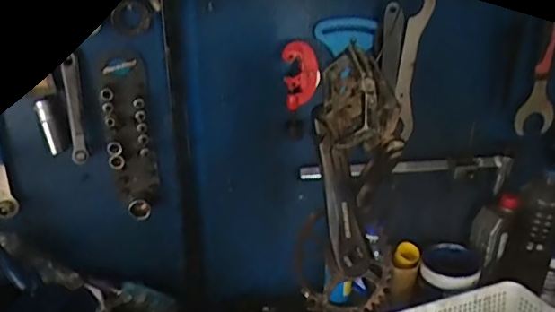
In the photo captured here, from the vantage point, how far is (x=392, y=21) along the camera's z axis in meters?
0.82

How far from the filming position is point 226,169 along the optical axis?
0.86 metres

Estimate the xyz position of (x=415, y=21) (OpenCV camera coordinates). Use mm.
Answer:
(219, -215, 849)

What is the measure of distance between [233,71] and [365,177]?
0.27 m

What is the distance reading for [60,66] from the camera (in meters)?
0.74

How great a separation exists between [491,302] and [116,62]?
708 millimetres

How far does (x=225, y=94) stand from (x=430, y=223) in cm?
47.0

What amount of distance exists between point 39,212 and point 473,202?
0.73 meters

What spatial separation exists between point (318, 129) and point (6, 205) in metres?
0.48

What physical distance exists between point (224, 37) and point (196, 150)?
18.2 cm

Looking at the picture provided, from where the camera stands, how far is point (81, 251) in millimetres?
840

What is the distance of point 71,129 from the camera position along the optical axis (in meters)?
0.76

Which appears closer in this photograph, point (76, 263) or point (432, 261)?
point (76, 263)

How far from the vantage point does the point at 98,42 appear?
744mm

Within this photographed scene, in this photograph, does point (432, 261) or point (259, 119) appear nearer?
point (259, 119)

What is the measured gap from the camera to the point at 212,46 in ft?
2.56

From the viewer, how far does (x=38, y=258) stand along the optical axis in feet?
2.69

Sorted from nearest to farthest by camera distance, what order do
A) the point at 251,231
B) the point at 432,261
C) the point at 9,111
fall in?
the point at 9,111 < the point at 251,231 < the point at 432,261

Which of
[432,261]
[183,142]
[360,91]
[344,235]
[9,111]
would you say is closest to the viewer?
[360,91]

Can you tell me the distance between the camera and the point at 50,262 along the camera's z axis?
0.83m

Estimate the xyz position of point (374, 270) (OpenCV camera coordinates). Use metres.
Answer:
(0.120, 0.141, 0.661)

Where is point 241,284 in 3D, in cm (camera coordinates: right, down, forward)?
(-6.3, 22.3, 92.5)
